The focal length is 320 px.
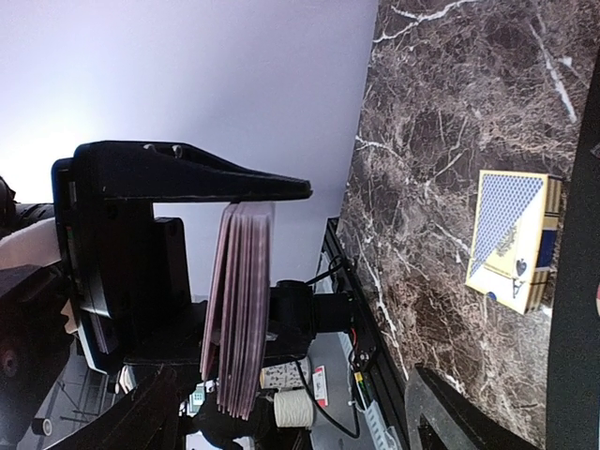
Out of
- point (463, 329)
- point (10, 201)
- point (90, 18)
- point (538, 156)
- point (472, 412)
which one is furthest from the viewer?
point (90, 18)

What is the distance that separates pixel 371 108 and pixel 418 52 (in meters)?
0.141

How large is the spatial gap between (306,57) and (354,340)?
0.453 m

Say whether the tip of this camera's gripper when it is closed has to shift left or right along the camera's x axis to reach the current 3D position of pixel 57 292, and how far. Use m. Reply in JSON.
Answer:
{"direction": "left", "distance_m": 0.076}

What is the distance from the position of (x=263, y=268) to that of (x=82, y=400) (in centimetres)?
481.6

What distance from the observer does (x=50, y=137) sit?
18.10 inches

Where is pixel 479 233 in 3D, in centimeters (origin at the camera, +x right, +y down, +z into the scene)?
(14.1, 0.6, 21.2)

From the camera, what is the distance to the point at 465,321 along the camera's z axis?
245 millimetres

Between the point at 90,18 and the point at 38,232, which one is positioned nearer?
the point at 38,232

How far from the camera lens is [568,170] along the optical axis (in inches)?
5.81

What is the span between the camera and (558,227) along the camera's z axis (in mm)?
157

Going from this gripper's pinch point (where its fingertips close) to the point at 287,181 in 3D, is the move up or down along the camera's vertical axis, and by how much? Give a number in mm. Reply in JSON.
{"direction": "up", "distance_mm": 68}

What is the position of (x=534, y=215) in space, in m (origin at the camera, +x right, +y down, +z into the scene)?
(0.151, -0.006, 0.159)

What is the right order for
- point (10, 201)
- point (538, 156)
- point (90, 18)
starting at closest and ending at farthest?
point (10, 201) < point (538, 156) < point (90, 18)

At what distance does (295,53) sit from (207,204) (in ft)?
1.024

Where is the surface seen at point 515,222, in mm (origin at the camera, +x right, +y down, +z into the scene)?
(147, -2, 176)

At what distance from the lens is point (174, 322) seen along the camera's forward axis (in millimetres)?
152

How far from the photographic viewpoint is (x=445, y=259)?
28.1 centimetres

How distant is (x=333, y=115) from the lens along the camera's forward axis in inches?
20.92

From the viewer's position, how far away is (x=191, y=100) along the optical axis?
1.582ft

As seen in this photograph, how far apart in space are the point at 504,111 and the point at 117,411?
28.4 centimetres

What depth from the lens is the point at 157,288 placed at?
15.0 centimetres

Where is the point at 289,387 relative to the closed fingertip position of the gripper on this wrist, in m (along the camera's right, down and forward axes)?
(-0.005, 0.348, 0.630)

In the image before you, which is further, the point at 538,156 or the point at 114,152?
the point at 538,156

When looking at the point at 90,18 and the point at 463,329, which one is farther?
the point at 90,18

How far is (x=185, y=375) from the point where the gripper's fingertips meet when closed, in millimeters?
51

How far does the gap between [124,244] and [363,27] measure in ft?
1.673
